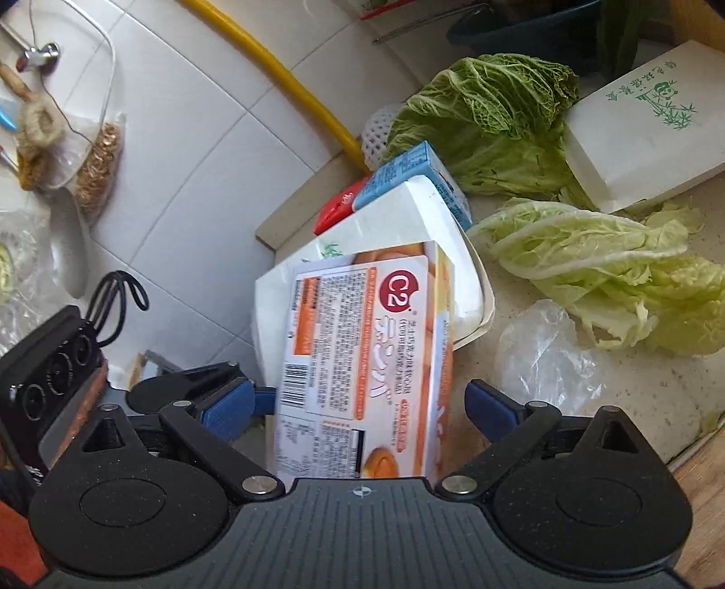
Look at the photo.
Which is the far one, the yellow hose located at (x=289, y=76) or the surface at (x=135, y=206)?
The surface at (x=135, y=206)
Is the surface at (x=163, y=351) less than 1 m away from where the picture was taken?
Yep
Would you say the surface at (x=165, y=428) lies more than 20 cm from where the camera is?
Nope
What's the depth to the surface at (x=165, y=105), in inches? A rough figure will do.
Approximately 12 in
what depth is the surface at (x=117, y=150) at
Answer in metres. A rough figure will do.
Approximately 0.31 m
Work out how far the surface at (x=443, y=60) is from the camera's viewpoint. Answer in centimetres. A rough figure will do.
Approximately 31 cm
